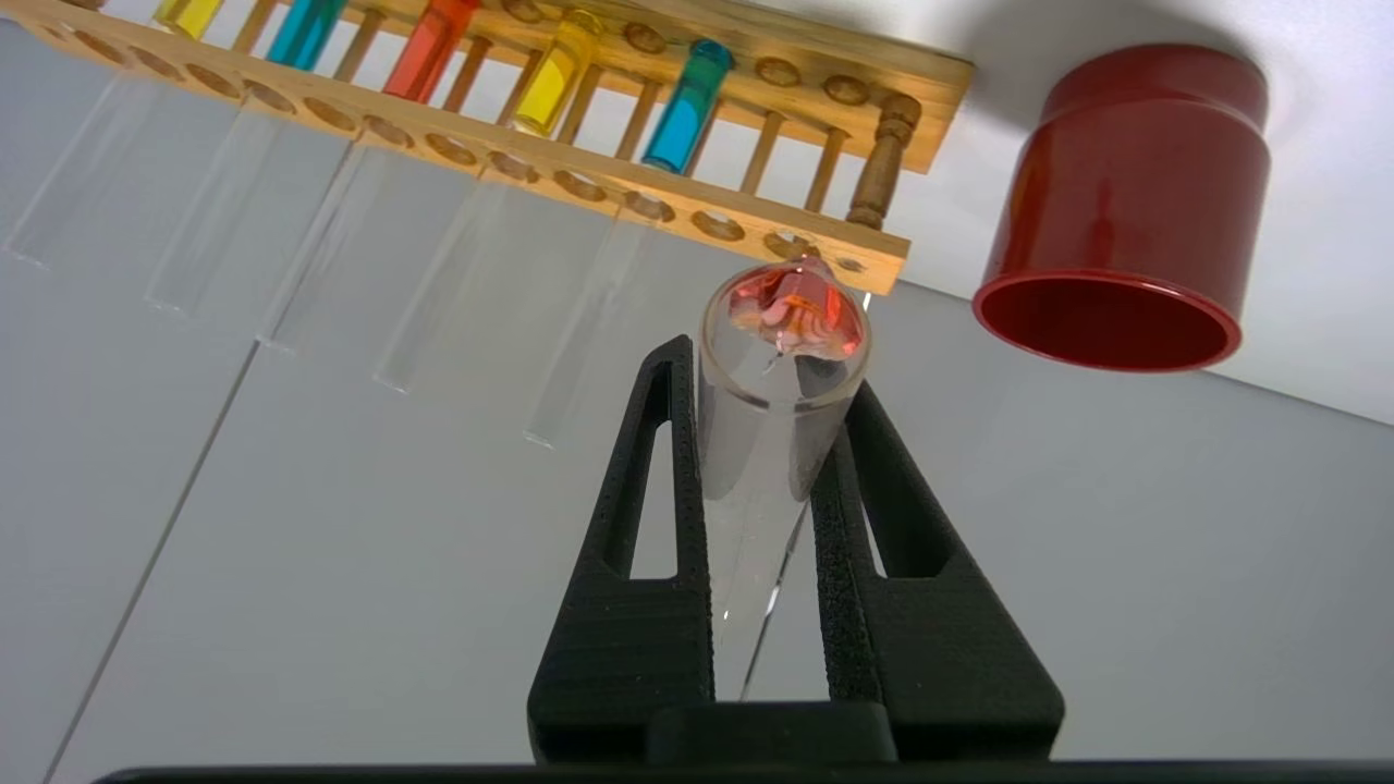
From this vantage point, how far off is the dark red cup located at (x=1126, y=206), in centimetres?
around 21.3 centimetres
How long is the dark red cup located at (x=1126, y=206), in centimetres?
around 11.4 centimetres
